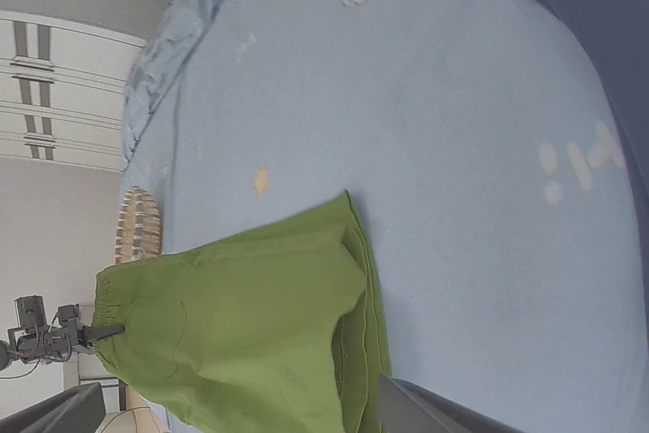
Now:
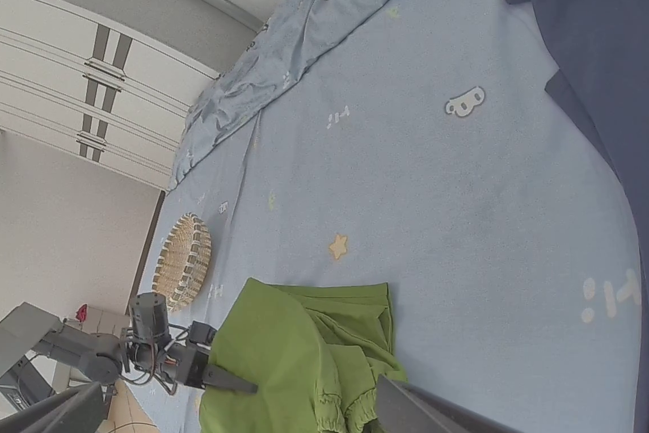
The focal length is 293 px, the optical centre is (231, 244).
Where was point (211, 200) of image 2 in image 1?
[155, 169]
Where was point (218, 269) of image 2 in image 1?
[167, 236]
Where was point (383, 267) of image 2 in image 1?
[306, 190]
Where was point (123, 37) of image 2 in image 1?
[42, 28]
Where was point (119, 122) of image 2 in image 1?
[61, 114]
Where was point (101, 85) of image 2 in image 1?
[33, 81]
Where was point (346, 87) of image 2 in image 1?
[250, 14]
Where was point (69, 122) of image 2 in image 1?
[13, 127]
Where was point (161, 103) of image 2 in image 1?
[97, 84]
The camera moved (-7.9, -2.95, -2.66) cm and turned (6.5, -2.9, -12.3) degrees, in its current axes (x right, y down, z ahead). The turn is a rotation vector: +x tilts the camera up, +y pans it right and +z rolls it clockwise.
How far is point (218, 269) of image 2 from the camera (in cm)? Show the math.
Same point in image 1: (167, 236)
Lens distortion: small
Corrected for the turn = (167, 236) rotated by (-6.5, 2.9, 12.3) degrees = (182, 257)
Shift in x = 182 − 218 = -36 px
Pixels from centre = 182 − 231 = -49 px
Depth = (focal length × move right − pixels from centre × move ahead) ÷ shift = (293 × (-7.9) − (-49) × (-2.66)) ÷ (-36) = (-2314.7 − 130.34) ÷ (-36) = -2445.04 ÷ (-36) = 67.9 cm
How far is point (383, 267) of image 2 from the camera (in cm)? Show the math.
Same point in image 1: (306, 190)
Lens distortion: too large to triangulate
Estimated depth ≈ 30.9 cm
